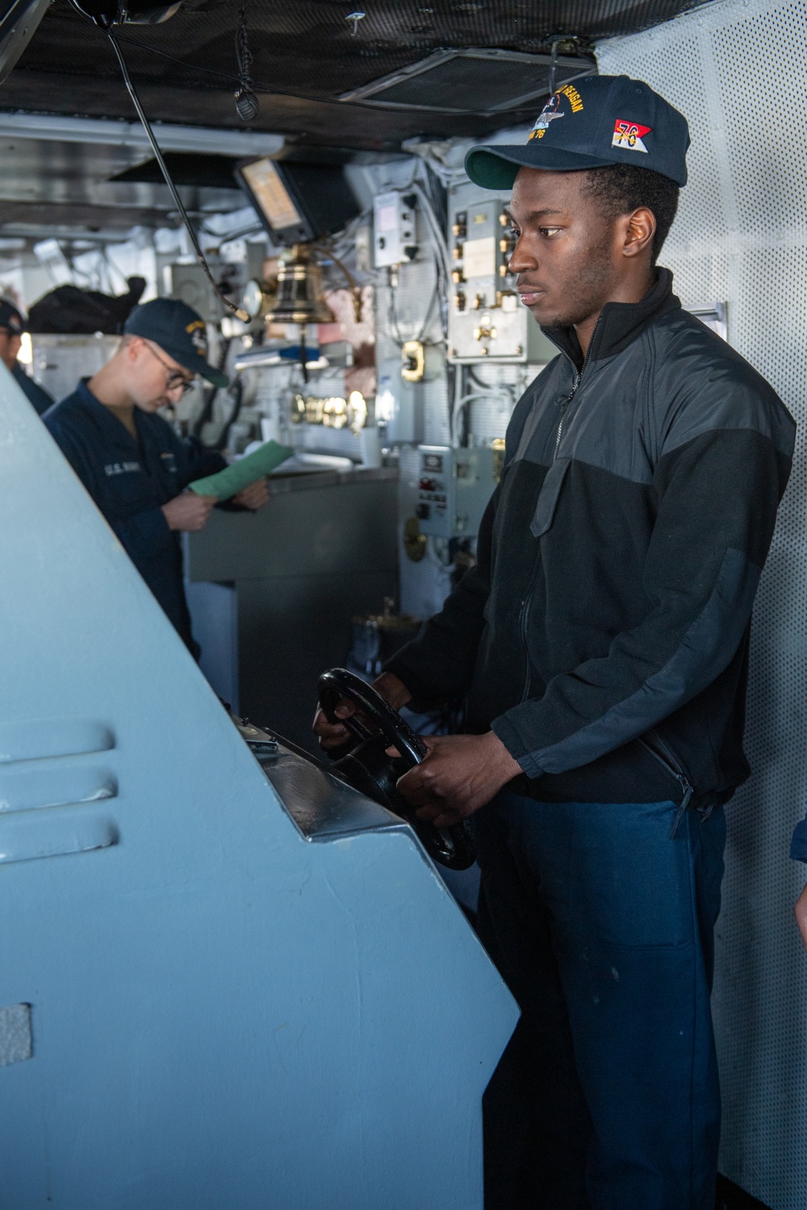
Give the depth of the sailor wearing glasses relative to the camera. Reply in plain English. Somewhere near 3.91 m.
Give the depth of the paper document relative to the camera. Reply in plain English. Somewhere near 3.94 m.
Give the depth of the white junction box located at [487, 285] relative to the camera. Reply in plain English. Somewhere near 3.97 m.
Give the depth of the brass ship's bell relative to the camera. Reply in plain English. Somewhere near 4.79 m.
